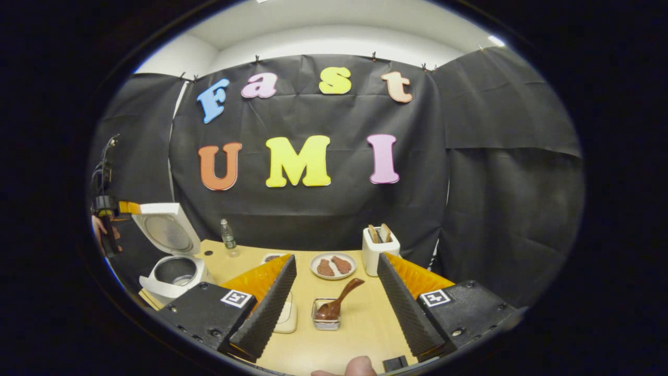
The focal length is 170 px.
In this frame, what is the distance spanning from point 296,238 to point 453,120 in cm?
130.0

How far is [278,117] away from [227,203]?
652 millimetres

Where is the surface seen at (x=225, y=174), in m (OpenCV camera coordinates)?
(-0.654, -0.111, 0.840)

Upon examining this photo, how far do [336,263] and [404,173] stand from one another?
0.671 meters

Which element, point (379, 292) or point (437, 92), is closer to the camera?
point (379, 292)

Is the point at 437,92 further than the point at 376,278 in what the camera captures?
Yes

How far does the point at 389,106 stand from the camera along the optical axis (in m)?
0.883

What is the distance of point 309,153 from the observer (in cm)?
89.4

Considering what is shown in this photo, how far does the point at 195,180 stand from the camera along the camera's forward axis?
2.576 ft

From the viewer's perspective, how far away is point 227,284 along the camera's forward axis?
0.238 feet

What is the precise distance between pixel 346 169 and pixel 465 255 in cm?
91.6

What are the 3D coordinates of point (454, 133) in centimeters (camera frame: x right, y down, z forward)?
(76.0, -41.7, 80.5)

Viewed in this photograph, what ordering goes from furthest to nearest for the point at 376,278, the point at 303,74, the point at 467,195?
the point at 303,74 > the point at 467,195 > the point at 376,278

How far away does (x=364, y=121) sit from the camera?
2.909 ft

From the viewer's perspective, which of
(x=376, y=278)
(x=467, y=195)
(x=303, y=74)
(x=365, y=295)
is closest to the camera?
(x=365, y=295)

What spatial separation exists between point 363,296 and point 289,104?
1.124 meters

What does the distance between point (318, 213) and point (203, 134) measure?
3.069 ft

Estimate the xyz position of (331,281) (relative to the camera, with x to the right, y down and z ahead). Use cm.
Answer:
(-1.6, 40.4, 57.3)

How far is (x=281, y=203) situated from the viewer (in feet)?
2.937

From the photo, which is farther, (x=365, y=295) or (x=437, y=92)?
(x=437, y=92)

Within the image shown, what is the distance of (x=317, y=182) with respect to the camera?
908 mm

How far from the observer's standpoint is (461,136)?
0.749 metres

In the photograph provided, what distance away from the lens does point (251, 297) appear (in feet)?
0.203
